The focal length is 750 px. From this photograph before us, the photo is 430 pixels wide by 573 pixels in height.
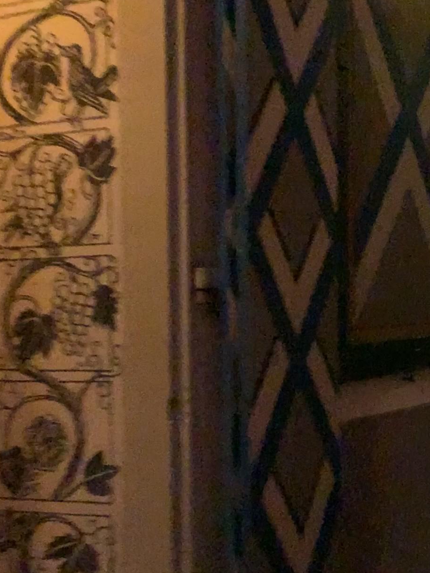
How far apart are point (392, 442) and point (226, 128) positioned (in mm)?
1182

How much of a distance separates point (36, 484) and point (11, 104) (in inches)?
37.9

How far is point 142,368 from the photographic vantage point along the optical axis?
173cm

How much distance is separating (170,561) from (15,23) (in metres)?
1.38

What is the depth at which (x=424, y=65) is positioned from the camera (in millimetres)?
2499

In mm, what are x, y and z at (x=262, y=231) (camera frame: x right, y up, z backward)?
(107, 126, -1693)

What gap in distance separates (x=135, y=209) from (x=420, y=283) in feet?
3.68

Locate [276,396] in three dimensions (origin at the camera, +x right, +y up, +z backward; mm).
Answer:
(142, -255, -1724)

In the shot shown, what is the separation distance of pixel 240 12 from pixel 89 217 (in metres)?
0.59

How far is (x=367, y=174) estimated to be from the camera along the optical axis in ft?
7.24

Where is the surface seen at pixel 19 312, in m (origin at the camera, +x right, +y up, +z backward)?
(-0.49, -0.06, -1.89)

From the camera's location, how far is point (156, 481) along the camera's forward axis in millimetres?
1707

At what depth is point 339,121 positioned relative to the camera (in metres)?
2.05

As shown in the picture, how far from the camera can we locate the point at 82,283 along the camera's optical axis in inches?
71.9

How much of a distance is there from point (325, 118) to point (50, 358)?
0.92 meters

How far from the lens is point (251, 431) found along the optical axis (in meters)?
1.67

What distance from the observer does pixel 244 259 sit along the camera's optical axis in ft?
5.45

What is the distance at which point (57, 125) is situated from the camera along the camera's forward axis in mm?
1863
